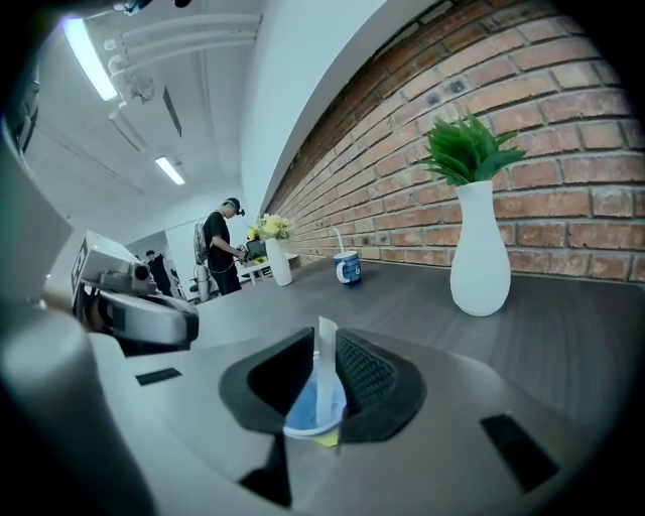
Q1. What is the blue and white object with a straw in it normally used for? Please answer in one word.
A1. Drinking

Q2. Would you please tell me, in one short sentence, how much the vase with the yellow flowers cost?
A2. I'm sorry, but I can't tell its price from the photo.

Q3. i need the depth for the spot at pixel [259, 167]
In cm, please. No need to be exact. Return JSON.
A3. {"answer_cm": 136}

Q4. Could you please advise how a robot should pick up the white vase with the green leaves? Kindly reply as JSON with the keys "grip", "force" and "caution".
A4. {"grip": "around the body of the vase, not by the leaves", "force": "gentle but firm", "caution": "keep it upright and move slowly, as it may be breakable"}

